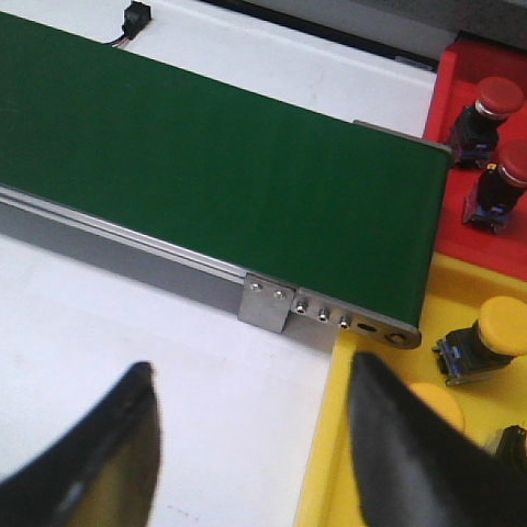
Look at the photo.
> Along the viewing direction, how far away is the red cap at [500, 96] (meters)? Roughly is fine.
around 0.42 m
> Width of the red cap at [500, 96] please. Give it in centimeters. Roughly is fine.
around 3 cm
